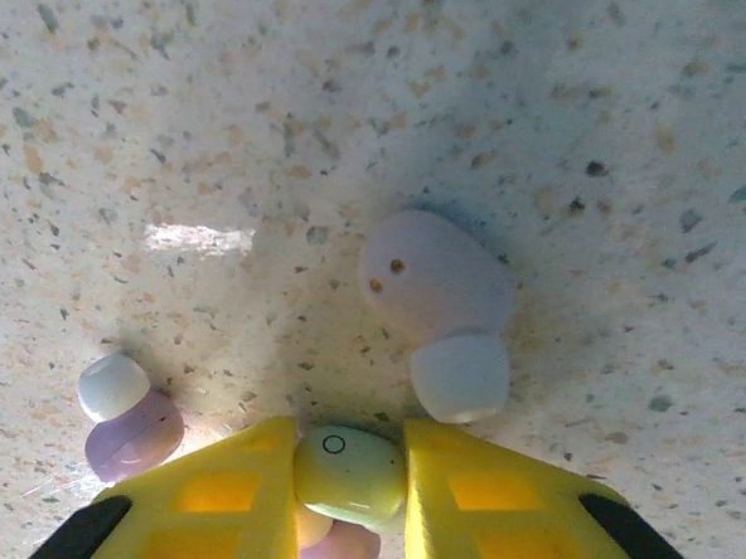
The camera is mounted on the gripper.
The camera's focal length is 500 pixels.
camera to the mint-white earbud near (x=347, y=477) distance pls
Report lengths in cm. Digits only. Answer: 8.4
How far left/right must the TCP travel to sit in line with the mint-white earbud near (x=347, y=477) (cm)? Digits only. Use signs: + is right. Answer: -0.1
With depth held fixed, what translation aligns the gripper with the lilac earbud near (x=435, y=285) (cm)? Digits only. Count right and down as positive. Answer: (1.1, -3.9)
